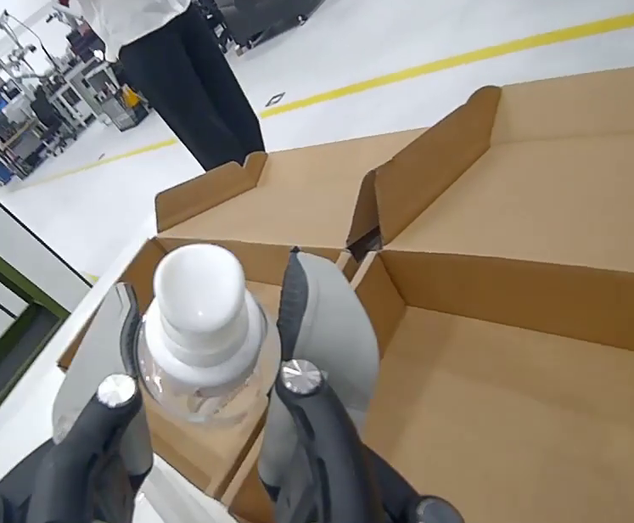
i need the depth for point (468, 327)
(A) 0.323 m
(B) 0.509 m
A
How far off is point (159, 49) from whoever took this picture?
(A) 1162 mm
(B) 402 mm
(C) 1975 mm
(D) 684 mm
A
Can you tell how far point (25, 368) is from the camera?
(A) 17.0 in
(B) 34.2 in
B
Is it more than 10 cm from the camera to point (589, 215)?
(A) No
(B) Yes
B
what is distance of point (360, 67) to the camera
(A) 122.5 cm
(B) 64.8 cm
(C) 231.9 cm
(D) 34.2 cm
C
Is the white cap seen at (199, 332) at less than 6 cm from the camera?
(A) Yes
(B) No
B
